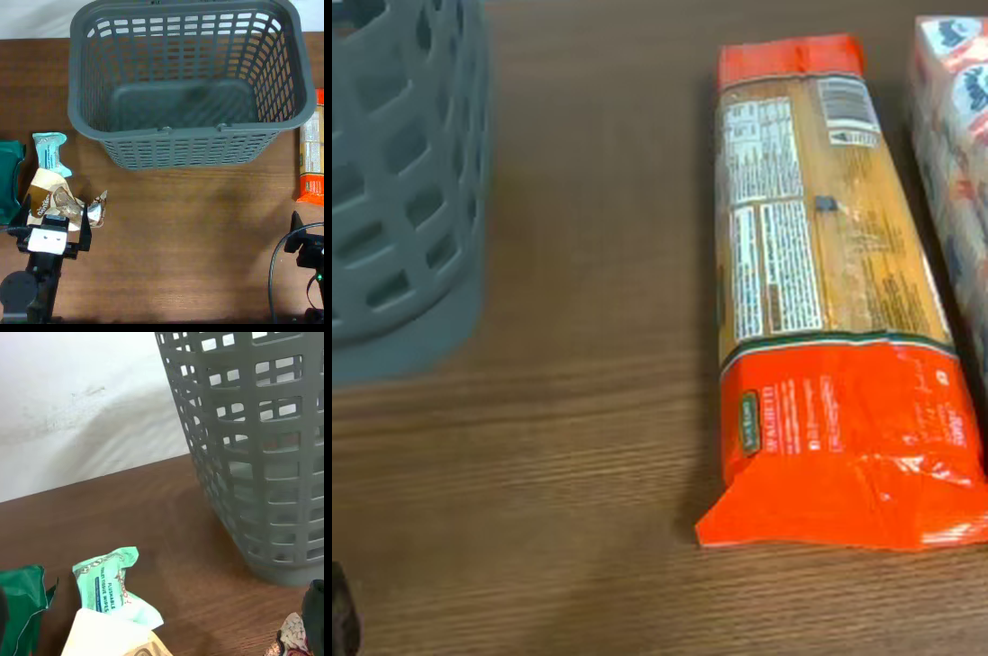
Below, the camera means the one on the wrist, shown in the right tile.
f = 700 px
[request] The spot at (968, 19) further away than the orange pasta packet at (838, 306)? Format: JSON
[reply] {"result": true}
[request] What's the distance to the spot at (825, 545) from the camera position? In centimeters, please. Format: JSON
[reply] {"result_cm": 22.5}
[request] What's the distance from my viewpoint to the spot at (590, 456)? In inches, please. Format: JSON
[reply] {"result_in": 10.2}
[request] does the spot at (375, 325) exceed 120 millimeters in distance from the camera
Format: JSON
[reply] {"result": true}
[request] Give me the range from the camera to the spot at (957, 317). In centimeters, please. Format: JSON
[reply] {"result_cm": 28.2}
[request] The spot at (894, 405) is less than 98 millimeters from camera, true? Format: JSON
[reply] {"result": false}
